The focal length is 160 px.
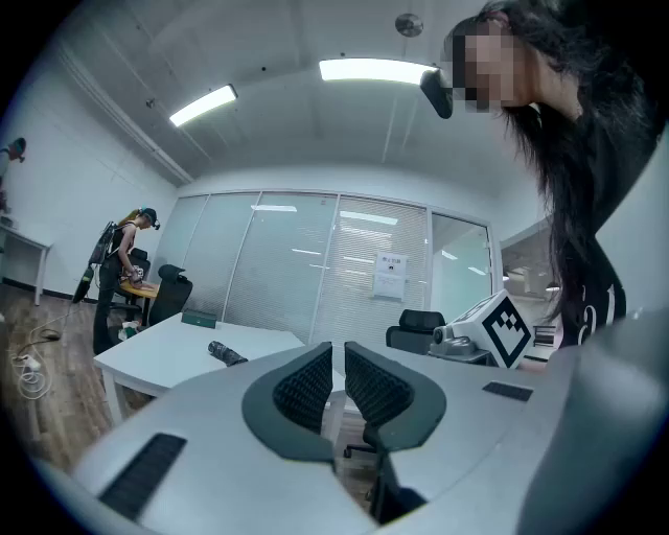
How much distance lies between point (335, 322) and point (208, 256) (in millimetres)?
1842

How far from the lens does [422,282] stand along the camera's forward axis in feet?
4.865

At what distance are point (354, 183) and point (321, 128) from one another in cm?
122.0

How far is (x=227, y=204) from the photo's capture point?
1944 mm

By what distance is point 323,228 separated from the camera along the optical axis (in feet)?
5.620

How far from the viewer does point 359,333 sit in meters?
1.426

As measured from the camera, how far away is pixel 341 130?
194.8 centimetres

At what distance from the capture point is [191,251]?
1.822 metres

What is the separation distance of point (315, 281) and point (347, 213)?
84.2 centimetres

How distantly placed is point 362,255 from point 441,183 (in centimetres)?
153.0

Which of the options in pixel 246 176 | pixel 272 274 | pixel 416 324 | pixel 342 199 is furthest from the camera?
pixel 246 176

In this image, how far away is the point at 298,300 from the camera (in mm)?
1550

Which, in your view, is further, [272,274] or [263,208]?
[263,208]

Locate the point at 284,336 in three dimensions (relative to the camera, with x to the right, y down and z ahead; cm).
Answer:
(-42.0, 57.8, 121.3)

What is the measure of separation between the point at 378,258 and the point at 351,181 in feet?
3.482

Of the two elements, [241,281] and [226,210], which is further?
[226,210]

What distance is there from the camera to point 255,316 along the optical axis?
1.544 meters

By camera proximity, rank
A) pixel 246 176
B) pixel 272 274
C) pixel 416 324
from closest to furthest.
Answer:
pixel 416 324, pixel 272 274, pixel 246 176

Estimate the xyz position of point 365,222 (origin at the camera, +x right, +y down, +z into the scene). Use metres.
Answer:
(0.328, -0.503, 1.689)

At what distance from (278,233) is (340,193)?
2.845 ft

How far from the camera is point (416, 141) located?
1813mm

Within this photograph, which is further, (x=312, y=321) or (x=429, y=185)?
(x=429, y=185)

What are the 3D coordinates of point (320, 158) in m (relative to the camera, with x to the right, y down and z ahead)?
(-0.213, -1.534, 1.951)
